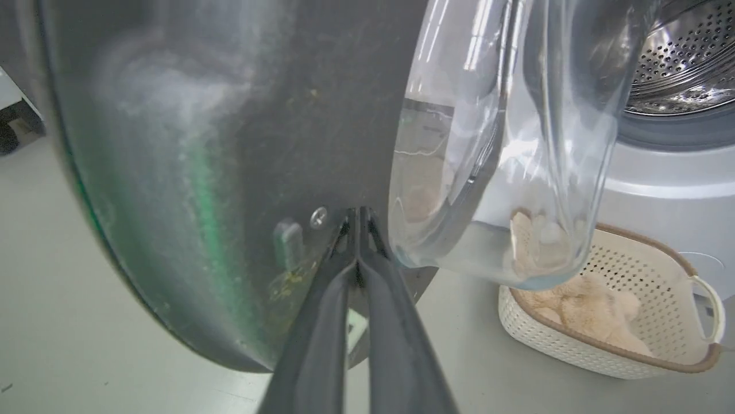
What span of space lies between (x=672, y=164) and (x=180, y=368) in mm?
948

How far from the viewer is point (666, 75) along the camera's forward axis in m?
0.577

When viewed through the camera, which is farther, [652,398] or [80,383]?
[80,383]

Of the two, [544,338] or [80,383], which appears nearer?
[544,338]

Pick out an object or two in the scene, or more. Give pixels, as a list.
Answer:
- slick glass [516, 172]

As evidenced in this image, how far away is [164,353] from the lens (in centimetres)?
57.5

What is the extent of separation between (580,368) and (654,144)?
0.397 meters

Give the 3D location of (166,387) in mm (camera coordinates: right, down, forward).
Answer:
(-382, 362, 522)

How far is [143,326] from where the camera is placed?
608 millimetres

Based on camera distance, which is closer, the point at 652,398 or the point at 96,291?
the point at 652,398

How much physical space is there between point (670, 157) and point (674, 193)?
0.064 metres

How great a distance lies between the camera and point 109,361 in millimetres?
556

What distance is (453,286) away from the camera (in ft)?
2.024

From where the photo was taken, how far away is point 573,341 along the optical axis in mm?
401

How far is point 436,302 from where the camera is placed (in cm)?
59.7

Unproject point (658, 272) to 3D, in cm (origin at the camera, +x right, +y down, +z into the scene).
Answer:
(53.5, 13.2, 48.6)

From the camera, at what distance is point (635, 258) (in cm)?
50.5

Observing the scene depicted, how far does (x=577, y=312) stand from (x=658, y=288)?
18.6 centimetres
